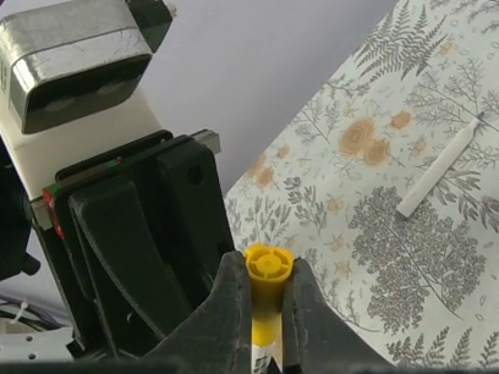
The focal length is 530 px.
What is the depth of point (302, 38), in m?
0.652
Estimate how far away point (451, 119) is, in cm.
46.5
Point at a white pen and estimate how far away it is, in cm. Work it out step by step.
Position in the image: (443, 161)
Edges: (401, 213), (482, 115)
Size in pixels = sqrt((482 - 401)**2 + (213 - 115)**2) = 127 px
Real size ~ 10.5 cm
Distance from the camera = focal length * real size / size in pixels = 530 * 10.5 / 127 = 43.8 cm
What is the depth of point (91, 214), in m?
0.181
